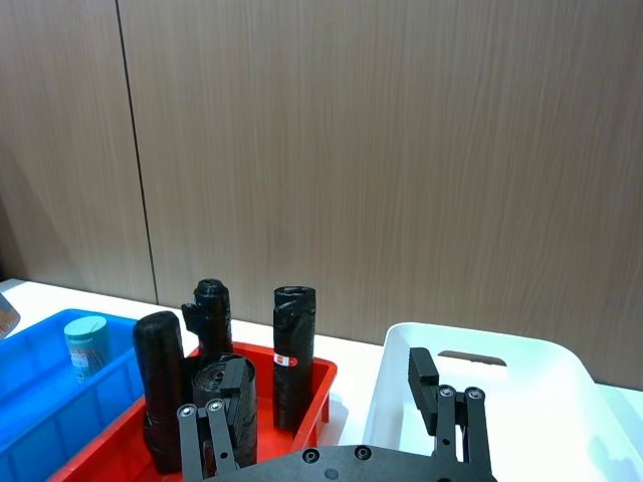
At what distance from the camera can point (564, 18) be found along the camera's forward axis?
1.427ft

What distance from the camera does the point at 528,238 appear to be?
1.689 ft

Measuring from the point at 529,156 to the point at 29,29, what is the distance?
791 millimetres

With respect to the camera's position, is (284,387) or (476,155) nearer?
(284,387)

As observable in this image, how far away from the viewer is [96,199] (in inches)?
28.17

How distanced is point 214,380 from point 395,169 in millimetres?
393

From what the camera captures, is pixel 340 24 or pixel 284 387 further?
pixel 340 24

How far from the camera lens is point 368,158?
1.799 feet

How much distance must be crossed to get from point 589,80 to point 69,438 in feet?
2.243

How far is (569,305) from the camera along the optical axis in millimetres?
524

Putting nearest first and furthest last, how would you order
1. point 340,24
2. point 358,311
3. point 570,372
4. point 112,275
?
point 570,372 < point 340,24 < point 358,311 < point 112,275

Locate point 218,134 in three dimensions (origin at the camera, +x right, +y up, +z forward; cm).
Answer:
(-15.6, 16.5, 60.7)

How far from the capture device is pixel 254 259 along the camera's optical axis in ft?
2.146

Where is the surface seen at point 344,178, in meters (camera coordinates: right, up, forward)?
(0.035, 0.091, 0.567)

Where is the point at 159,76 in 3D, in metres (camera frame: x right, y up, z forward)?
(-0.248, 0.255, 0.608)

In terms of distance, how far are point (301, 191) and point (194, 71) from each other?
0.790 ft

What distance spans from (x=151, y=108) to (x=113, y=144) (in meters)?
0.103

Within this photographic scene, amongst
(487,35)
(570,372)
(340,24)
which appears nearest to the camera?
(570,372)

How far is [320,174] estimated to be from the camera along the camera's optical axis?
0.576 metres

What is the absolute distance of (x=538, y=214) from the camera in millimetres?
503

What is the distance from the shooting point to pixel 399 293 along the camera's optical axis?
1.950ft

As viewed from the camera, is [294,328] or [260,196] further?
[260,196]

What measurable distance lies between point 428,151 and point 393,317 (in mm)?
255
